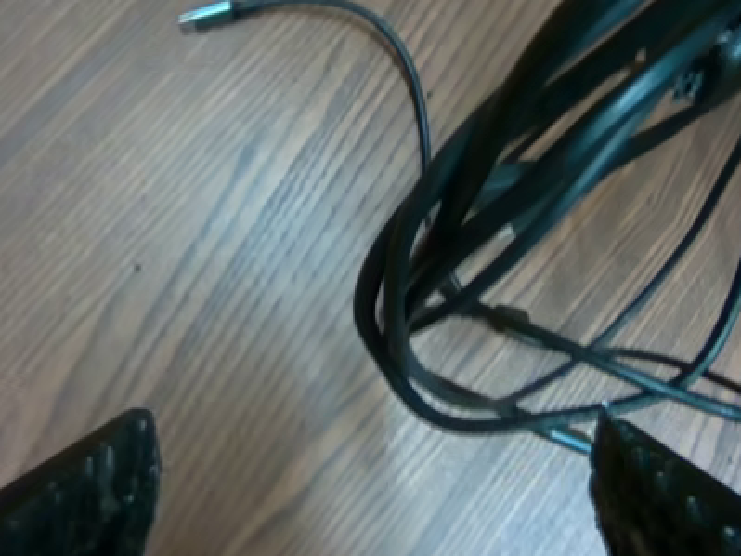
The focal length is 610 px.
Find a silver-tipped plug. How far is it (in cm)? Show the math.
Location: (210, 15)
Edges: (178, 25), (235, 8)
Apparent size = √((235 − 178)² + (25 − 8)²) = 59 px
Real size ≈ 3.2 cm
Distance from the camera = focal length × real size ÷ apparent size = 610 × 3.2 ÷ 59 = 33.1 cm
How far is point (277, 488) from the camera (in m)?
0.291
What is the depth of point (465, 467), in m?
0.307
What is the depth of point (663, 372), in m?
0.333
